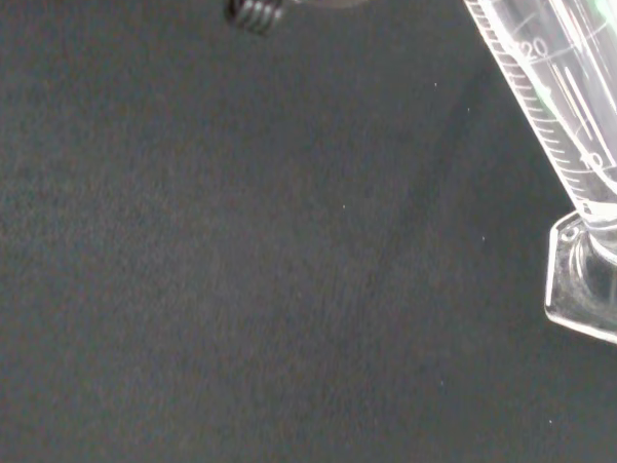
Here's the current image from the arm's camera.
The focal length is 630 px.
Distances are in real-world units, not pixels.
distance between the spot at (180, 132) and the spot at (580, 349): 9 in.
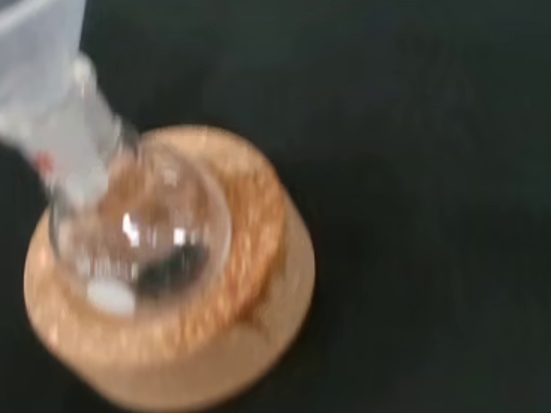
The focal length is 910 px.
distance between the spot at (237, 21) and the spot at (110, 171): 5 in.
